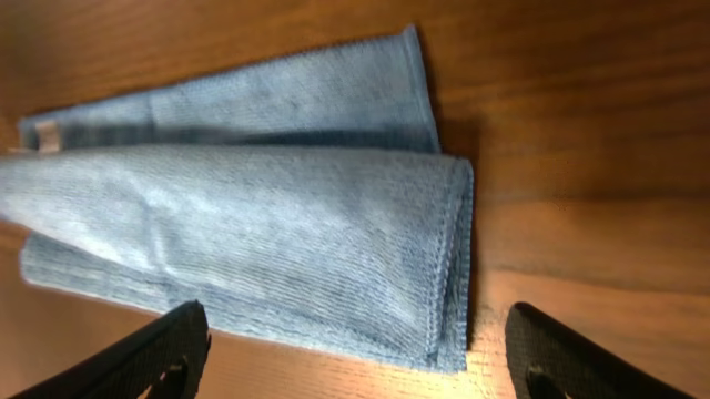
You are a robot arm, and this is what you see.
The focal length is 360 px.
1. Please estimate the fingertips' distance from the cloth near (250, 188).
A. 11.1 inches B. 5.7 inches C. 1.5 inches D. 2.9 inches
D
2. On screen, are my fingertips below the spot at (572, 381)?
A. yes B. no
B
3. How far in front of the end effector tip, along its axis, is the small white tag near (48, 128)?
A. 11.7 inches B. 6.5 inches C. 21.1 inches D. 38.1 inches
B
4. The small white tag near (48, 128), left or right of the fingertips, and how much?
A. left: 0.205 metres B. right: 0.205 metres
A
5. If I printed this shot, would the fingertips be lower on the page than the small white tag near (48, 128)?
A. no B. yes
B
